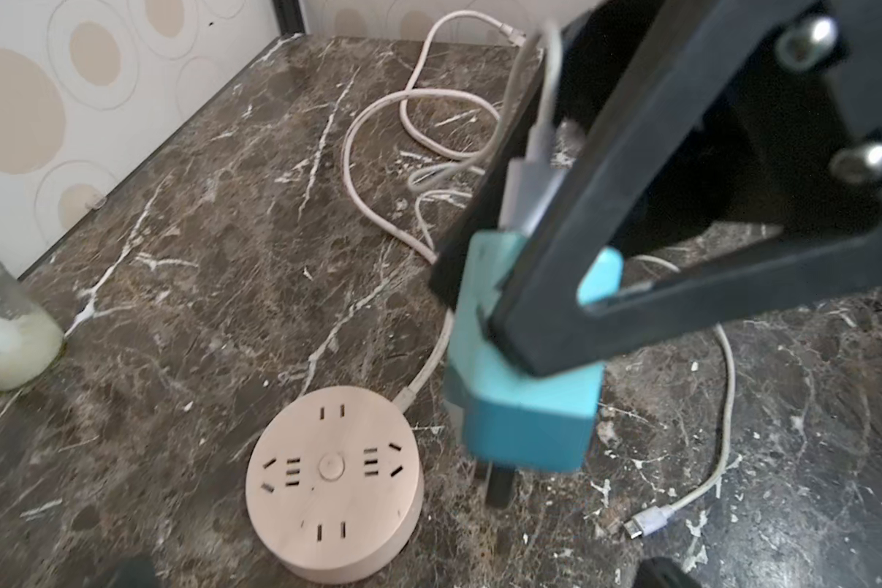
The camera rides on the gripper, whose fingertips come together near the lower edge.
Q: how far are the fingertips from the adapter?
A. 40 millimetres B. 22 millimetres
A
How far would my fingertips travel in a straight line to get to the strip?
A. 283 millimetres B. 188 millimetres
B
